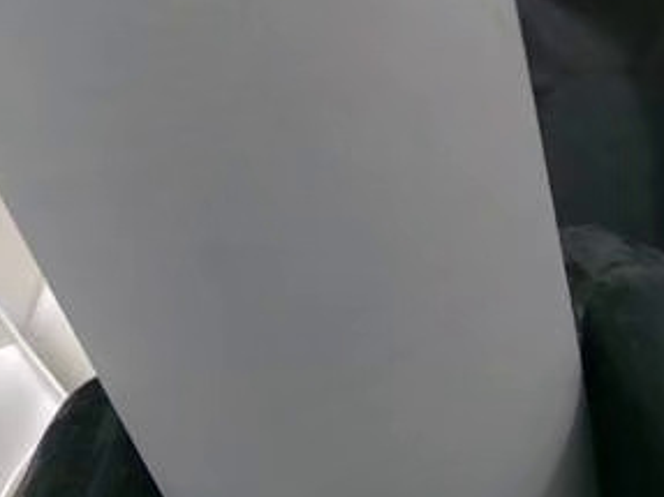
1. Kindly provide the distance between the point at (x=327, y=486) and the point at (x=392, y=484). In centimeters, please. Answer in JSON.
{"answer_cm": 0.4}
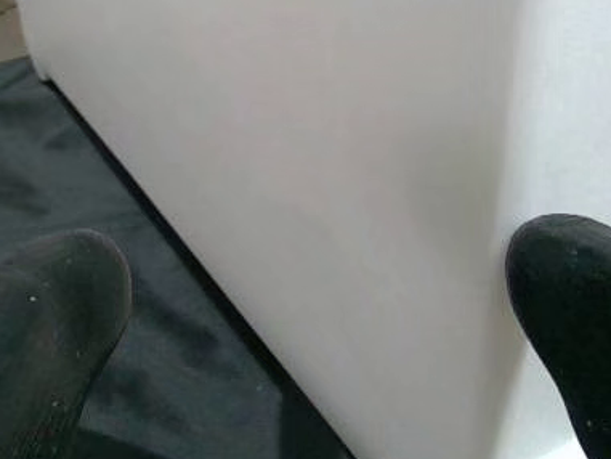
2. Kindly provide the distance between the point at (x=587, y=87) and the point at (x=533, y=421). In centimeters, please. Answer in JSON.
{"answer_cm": 6.8}
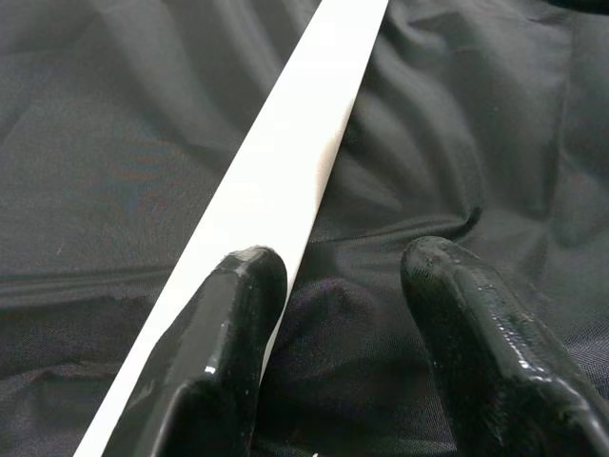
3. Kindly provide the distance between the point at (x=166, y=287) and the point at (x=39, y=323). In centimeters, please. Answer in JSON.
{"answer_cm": 3.8}
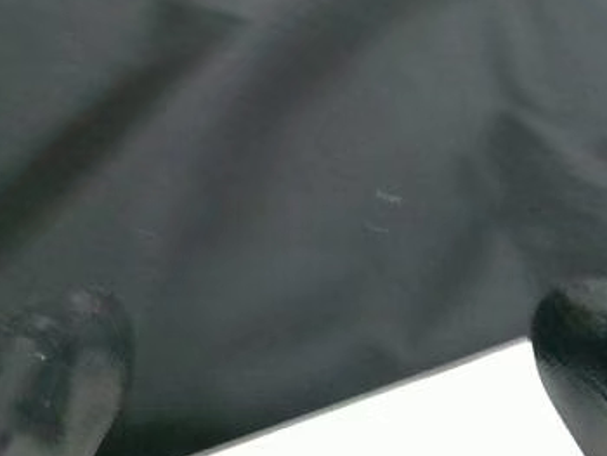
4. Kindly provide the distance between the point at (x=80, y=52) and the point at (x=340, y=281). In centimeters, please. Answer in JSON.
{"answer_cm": 8.7}
